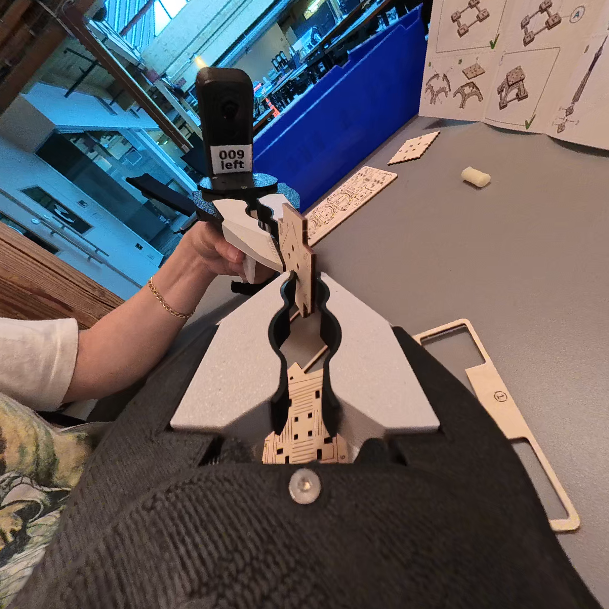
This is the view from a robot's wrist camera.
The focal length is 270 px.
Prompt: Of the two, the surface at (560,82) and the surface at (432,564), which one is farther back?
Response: The more distant is the surface at (560,82).

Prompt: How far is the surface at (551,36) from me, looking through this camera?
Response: I'd estimate 19.5 centimetres.

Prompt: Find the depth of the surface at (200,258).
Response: It's roughly 31.7 centimetres from the lens.

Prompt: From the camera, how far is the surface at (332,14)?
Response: Looks like 466.0 centimetres.

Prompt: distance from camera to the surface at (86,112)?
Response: 461.3 centimetres from the camera.

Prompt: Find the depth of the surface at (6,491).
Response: About 23.9 centimetres.

